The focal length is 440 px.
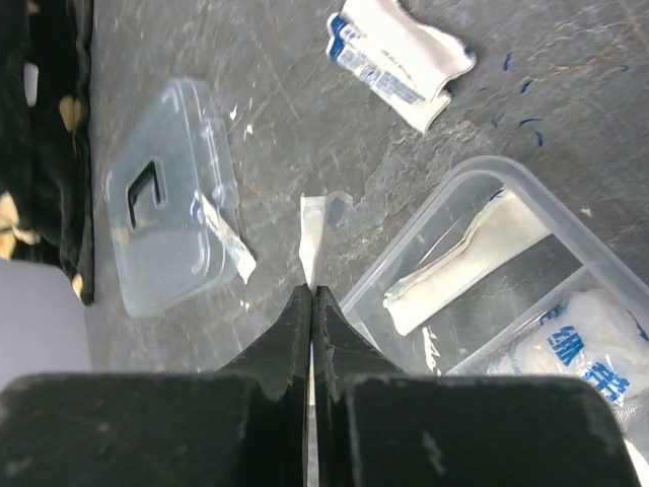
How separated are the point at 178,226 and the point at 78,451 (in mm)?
362

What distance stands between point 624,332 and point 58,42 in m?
0.66

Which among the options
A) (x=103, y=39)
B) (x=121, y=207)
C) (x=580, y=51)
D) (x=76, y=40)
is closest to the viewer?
(x=580, y=51)

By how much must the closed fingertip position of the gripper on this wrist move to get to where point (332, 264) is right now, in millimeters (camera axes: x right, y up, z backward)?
(8, 5, -108)

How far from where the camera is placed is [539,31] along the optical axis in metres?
0.17

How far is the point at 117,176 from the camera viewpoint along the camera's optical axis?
17.62 inches

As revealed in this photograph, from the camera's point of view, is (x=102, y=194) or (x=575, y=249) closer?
(x=575, y=249)

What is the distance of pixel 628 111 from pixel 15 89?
58.2 centimetres

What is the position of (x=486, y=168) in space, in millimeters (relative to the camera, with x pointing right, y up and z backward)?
(68, 31, -185)

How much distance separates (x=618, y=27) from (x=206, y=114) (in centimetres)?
26.7

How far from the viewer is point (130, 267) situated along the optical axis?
49.5 centimetres

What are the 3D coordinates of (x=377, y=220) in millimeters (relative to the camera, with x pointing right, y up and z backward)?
(28, 12, -231)

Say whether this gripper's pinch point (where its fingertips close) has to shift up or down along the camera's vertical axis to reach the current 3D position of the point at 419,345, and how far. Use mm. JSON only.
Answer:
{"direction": "down", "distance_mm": 33}

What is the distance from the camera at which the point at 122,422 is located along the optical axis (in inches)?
1.22

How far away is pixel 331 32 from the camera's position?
23.2 cm

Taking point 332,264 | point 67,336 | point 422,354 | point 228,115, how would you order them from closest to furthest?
point 422,354
point 332,264
point 228,115
point 67,336

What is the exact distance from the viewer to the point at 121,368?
552 mm

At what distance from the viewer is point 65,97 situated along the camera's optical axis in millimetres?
554

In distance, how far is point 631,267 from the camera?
0.494 ft

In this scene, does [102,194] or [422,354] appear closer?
[422,354]

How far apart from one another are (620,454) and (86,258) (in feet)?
2.24

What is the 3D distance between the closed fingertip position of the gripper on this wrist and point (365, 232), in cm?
9.4

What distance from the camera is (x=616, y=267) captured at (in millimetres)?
134

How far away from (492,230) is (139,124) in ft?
1.11

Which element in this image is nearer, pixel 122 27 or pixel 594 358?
pixel 594 358

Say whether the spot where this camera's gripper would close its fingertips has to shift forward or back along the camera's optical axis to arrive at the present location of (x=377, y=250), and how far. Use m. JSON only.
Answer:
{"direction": "forward", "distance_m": 0.083}

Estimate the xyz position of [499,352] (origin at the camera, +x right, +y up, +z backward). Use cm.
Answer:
(7.3, -4.6, -18.4)
